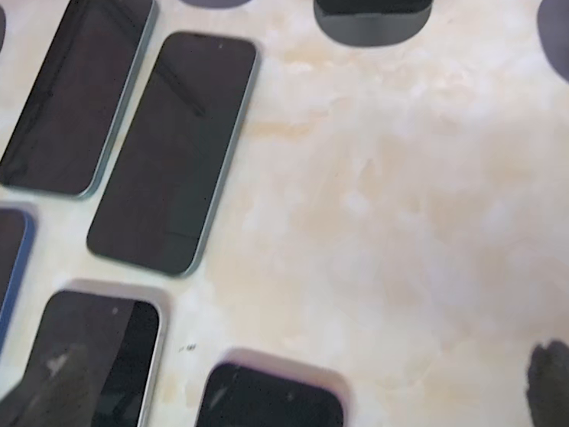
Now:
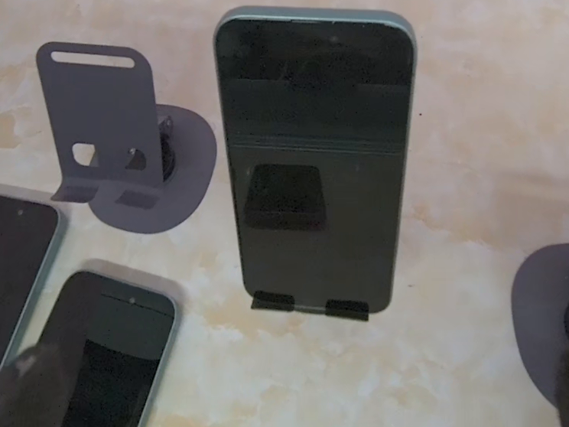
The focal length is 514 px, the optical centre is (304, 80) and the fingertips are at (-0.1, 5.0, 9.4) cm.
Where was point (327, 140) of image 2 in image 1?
out of view
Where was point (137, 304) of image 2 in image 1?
[225, 49]
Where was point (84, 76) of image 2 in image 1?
out of view
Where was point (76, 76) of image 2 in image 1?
out of view
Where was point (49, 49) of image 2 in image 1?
out of view
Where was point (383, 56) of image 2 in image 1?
out of view
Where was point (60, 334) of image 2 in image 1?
[165, 74]
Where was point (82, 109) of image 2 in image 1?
out of view
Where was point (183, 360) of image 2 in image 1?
[266, 86]
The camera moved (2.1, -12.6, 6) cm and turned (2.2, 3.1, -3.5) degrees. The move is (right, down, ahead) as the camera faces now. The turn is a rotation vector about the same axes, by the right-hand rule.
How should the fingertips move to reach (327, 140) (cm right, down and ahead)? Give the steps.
In image 1: out of view, so can't triangulate
Depth ≈ 19.5 cm
Right of the camera ≈ 0.9 cm
Down from the camera ≈ 2.1 cm
From the fingertips = (right, down, depth) − fingertips = (0.9, 2.1, 19.5) − (-0.1, 5.0, 9.4) = (1.0, -2.9, 10.1) cm
Would the fingertips close on that exact spot? no
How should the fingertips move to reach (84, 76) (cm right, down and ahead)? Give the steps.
In image 1: out of view, so can't triangulate
Depth ≈ 25.2 cm
Right of the camera = (x − centre x) × depth ÷ focal length = (84 − 304) × 25.2 ÷ 514 = -10.8 cm
Down from the camera = (y − centre y) × depth ÷ focal length = (76 − 80) × 25.2 ÷ 514 = -0.2 cm
From the fingertips = (right, down, depth) − fingertips = (-10.8, -0.2, 25.2) − (-0.1, 5.0, 9.4) = (-10.7, -5.2, 15.8) cm
Would the fingertips close on that exact spot? no
